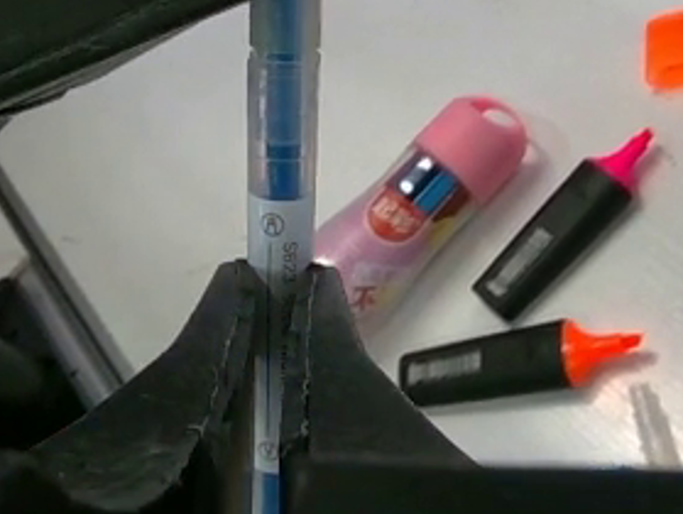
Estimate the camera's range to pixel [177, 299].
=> 51.1 cm
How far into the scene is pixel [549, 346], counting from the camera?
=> 37.0 cm
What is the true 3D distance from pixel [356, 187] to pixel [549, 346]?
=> 14.9 cm
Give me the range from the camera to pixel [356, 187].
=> 48.1 cm
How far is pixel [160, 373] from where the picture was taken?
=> 10.0 cm
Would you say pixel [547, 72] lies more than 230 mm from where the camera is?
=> yes
